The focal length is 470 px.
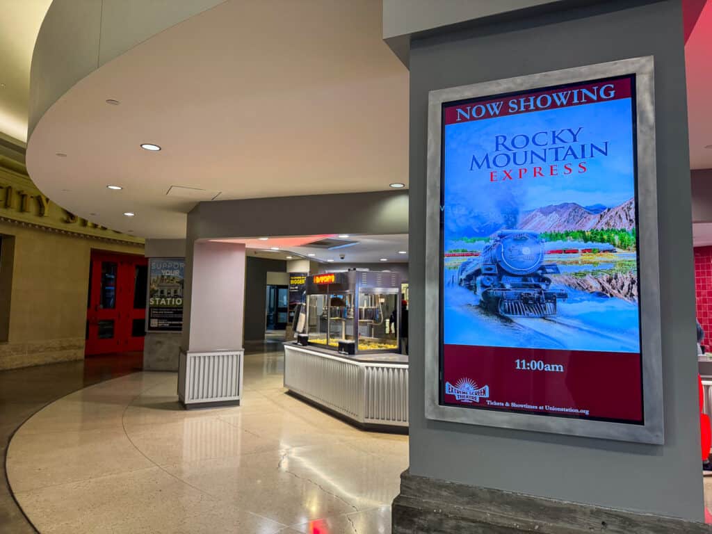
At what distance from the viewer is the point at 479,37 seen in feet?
4.92

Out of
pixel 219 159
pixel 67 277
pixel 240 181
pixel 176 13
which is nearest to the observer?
pixel 176 13

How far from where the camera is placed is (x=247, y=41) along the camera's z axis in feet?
7.57

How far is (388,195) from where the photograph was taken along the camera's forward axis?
554 cm

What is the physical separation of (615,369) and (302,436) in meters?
4.62

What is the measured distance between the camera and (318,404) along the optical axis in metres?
6.72

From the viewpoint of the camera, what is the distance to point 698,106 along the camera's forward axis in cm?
302

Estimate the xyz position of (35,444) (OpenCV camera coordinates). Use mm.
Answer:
(-3365, 1867, 4898)

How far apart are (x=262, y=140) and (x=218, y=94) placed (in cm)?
86

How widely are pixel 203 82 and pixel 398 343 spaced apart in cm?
459

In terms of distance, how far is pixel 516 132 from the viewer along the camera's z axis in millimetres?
1394

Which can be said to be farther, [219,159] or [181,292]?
[181,292]

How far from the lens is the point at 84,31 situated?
2857 mm

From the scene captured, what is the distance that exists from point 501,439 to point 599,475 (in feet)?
0.84

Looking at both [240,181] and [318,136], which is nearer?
[318,136]

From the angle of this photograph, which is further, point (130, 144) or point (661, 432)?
point (130, 144)

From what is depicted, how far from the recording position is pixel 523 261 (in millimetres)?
1345

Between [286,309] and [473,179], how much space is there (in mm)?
18090

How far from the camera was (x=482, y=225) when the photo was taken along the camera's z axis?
140 cm

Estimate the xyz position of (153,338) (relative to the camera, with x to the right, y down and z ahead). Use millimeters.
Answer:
(-4369, 1551, 10047)

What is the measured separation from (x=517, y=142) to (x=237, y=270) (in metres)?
6.22

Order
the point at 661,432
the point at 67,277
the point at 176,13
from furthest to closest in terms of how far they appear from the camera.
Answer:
the point at 67,277 > the point at 176,13 > the point at 661,432

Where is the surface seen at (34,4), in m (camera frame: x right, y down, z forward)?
(-3.66, -2.98, 5.30)
